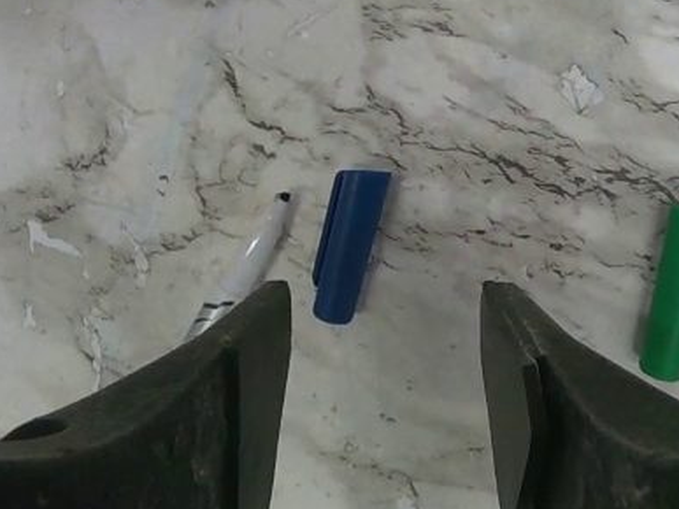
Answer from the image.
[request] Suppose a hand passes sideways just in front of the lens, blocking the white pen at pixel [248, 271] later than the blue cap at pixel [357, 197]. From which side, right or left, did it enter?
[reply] right
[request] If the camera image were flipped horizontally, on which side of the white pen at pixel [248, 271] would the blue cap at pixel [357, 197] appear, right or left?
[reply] left
